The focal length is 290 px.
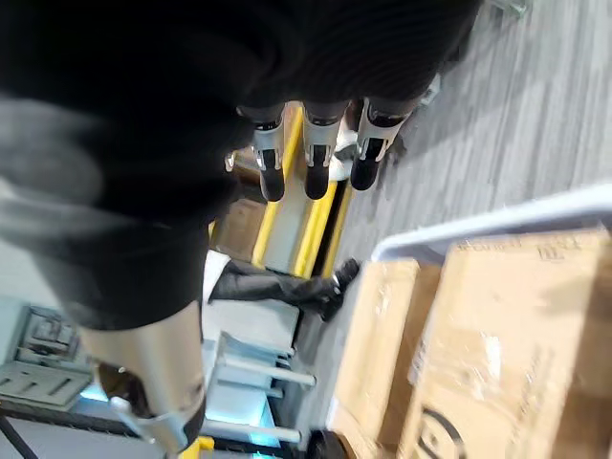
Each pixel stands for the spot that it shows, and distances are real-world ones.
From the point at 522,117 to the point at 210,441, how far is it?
1.400m

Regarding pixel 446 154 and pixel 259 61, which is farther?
pixel 446 154

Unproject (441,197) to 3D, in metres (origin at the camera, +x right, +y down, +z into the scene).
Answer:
(0.558, -0.169, 1.115)

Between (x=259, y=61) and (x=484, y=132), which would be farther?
(x=484, y=132)

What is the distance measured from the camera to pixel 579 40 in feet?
2.375

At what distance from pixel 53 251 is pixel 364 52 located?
8.3cm

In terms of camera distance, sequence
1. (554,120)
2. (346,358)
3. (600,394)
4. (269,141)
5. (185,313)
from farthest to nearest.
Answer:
(554,120) > (346,358) > (600,394) > (269,141) > (185,313)

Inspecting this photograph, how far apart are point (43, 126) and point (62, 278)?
36mm

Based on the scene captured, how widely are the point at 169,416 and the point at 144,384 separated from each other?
2.3 cm

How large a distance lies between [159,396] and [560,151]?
3.200ft

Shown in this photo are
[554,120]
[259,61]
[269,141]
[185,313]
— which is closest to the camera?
[259,61]

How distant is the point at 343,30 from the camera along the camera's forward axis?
0.061 metres

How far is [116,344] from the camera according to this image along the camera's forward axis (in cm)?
8.6

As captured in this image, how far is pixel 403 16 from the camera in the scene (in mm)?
65

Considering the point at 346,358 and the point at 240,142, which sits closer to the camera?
the point at 240,142

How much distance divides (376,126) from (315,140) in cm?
3.9

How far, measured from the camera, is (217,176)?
0.070 metres

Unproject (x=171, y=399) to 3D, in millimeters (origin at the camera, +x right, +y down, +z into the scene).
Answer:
(-46, 58, 106)

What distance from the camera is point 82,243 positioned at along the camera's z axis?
6.3 cm

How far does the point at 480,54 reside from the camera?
109.8cm

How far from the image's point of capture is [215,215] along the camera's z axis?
0.076 metres

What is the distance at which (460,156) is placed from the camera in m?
1.066

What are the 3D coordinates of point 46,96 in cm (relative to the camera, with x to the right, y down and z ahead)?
(-4.1, -2.4, 4.7)
